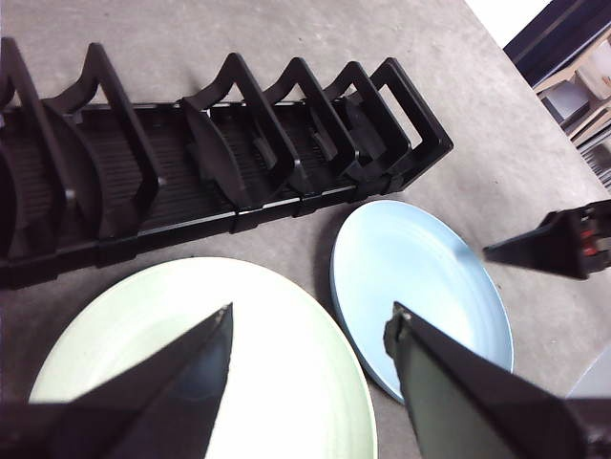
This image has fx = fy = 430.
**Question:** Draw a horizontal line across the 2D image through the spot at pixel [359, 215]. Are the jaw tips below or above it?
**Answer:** Below

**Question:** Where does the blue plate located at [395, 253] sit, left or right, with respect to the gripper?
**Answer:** Right

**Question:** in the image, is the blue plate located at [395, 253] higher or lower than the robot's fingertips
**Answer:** Higher

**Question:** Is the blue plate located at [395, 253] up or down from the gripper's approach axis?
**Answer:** Down

